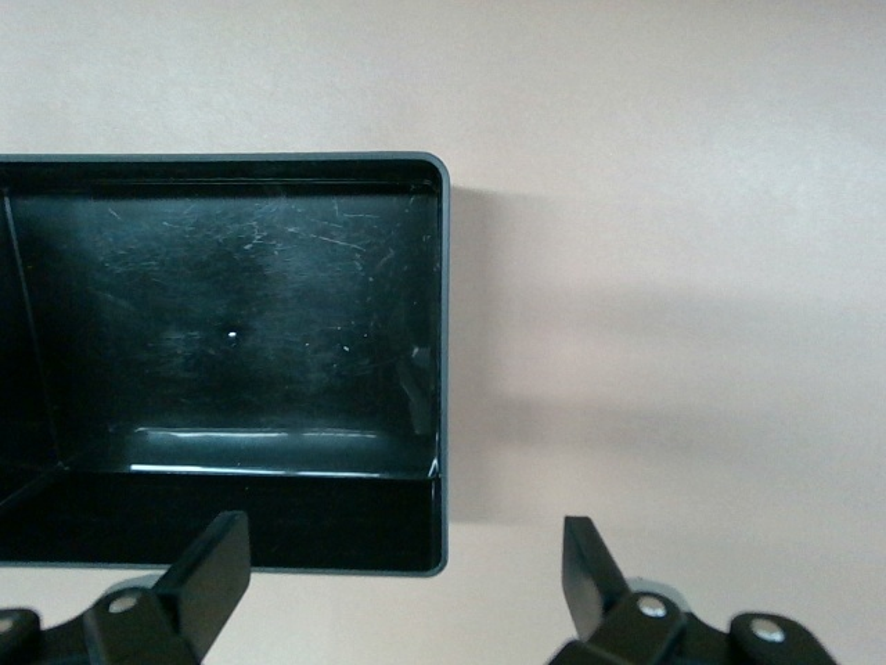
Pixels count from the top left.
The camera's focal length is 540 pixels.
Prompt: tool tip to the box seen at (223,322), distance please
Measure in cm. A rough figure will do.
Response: roughly 28 cm

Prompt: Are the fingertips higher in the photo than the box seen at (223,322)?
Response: no

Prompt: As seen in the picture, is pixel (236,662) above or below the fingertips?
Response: below

